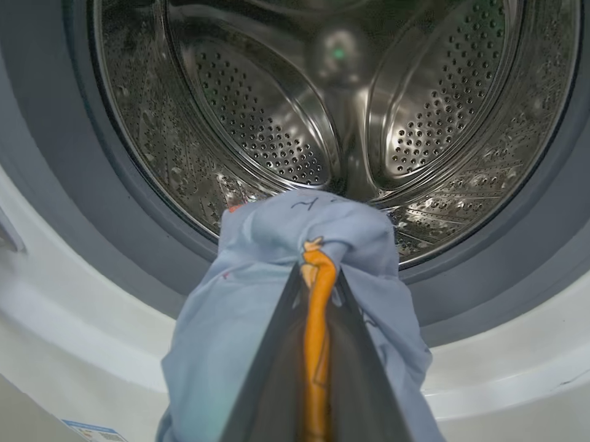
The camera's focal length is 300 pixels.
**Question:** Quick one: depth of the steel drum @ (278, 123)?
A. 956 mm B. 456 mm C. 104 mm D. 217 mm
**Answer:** B

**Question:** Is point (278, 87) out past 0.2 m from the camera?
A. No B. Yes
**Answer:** B

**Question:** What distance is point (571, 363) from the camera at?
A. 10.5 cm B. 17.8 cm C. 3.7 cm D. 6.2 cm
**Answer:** B

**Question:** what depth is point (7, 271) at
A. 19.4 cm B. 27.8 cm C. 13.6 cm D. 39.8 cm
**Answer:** A

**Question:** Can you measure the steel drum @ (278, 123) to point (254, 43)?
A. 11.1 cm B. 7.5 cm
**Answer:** A

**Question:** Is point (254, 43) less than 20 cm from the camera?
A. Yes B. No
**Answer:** B

